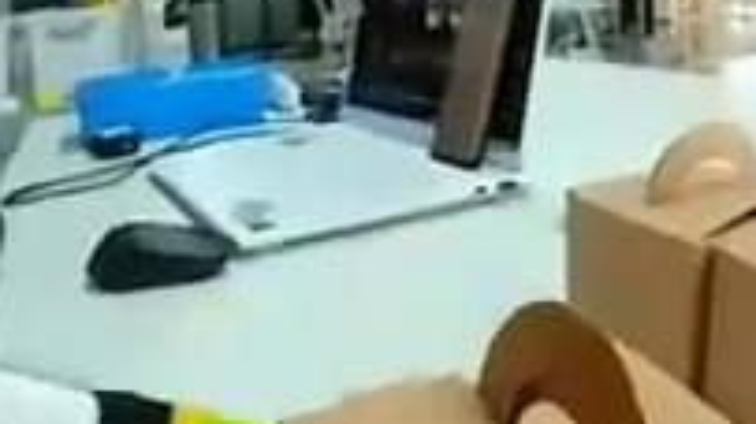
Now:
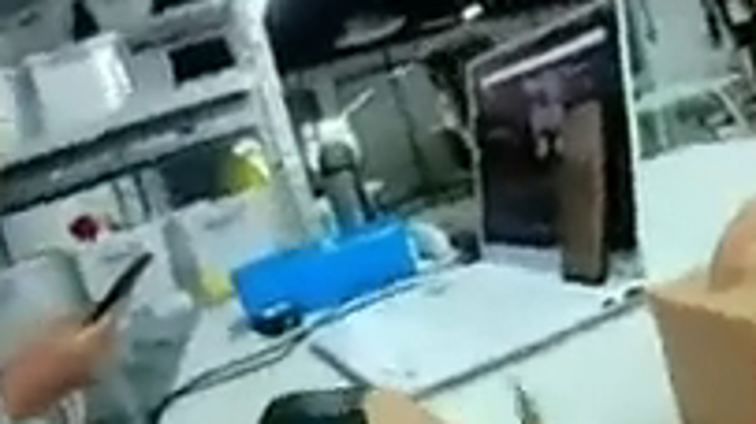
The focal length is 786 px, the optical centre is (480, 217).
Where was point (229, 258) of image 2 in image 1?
[69, 71]
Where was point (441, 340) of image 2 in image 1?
[295, 194]
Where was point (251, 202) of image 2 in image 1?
[103, 19]
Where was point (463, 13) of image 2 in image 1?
out of view
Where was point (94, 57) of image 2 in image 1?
out of view
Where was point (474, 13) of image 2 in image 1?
out of view
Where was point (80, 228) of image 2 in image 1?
out of view
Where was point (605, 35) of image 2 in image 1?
out of view
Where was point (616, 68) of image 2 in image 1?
out of view
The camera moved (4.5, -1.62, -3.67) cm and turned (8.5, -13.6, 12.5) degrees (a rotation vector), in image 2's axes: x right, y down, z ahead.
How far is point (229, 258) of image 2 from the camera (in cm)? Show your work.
Same point in image 1: (69, 71)
Lens distortion: too large to triangulate
Depth by eye ≈ 214.9 cm
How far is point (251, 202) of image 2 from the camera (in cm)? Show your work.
Same point in image 1: (103, 19)
Lens distortion: too large to triangulate
Depth by eye ≈ 219.3 cm
